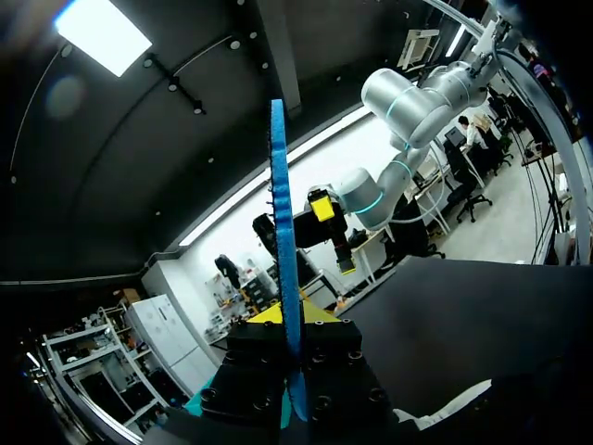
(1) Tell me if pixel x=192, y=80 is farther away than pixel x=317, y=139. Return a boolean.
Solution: false
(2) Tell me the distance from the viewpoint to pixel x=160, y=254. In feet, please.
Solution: 10.3 feet
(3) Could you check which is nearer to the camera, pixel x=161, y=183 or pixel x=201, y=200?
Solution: pixel x=161, y=183
